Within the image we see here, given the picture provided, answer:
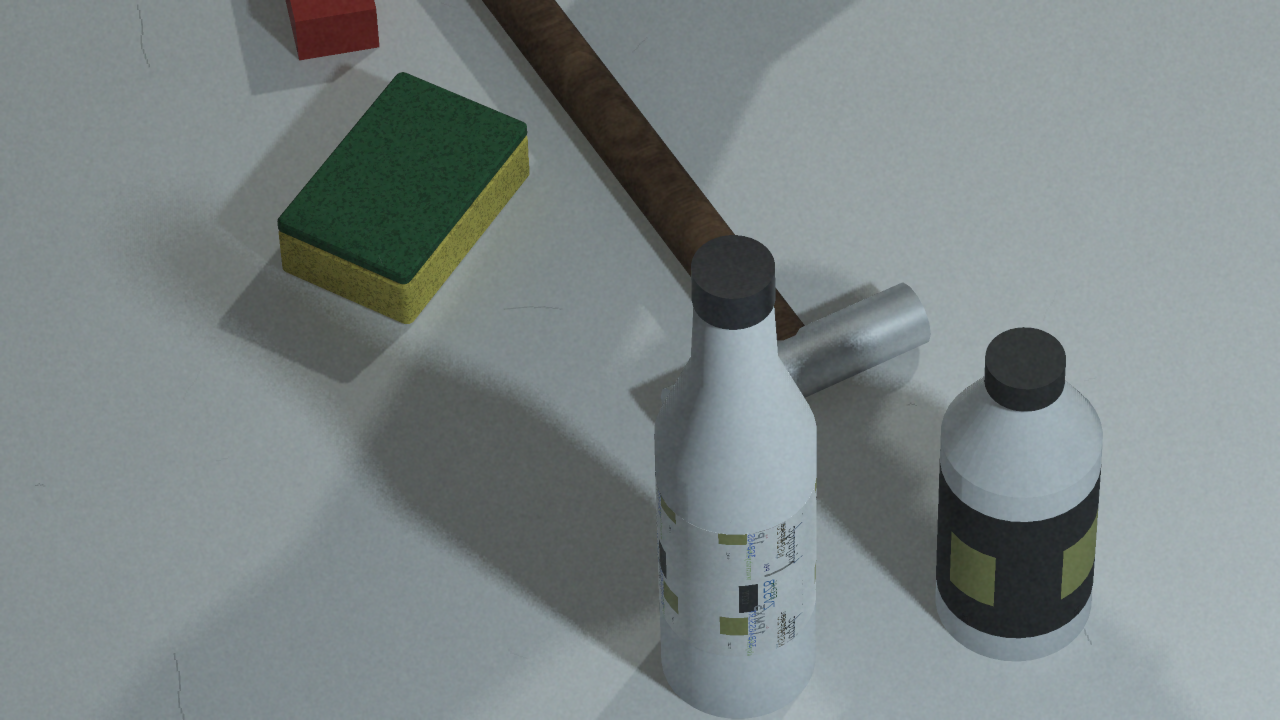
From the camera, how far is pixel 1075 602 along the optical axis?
207.6 centimetres

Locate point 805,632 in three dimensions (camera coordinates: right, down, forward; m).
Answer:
(0.063, 0.104, 2.057)

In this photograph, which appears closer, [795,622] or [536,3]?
[795,622]

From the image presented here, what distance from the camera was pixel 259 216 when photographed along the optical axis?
2.246 m

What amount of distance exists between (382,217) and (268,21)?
155 mm

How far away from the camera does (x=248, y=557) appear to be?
6.990ft

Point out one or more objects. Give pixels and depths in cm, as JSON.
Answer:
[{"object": "bottle", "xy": [736, 499], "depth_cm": 197.1}]

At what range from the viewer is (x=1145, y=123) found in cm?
226.8

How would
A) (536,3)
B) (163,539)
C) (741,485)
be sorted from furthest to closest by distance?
(536,3) → (163,539) → (741,485)

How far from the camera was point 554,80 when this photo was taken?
2266 mm

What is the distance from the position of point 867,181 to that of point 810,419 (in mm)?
286

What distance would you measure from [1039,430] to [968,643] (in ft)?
0.404

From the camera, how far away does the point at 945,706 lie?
6.812 feet

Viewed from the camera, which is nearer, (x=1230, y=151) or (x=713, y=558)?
(x=713, y=558)

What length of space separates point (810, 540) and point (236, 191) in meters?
0.359

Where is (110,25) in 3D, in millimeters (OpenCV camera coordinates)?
(-227, -144, 2318)

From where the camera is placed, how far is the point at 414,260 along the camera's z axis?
218.6 cm

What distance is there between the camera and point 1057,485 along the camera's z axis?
2.012 meters
